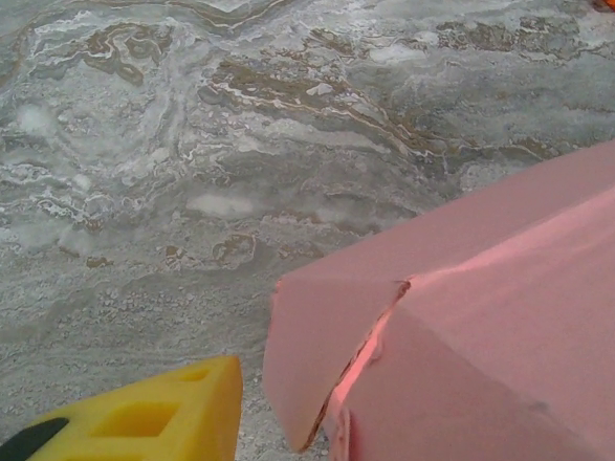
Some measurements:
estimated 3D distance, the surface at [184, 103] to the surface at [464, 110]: 0.17 meters.
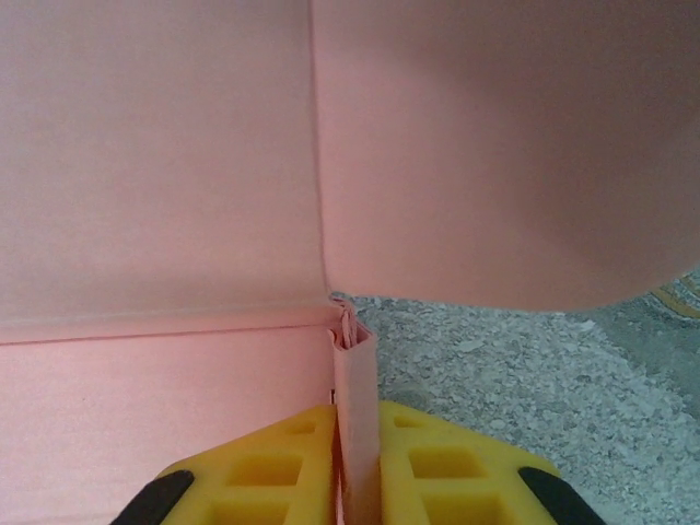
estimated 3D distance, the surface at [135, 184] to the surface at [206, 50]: 0.04 meters.
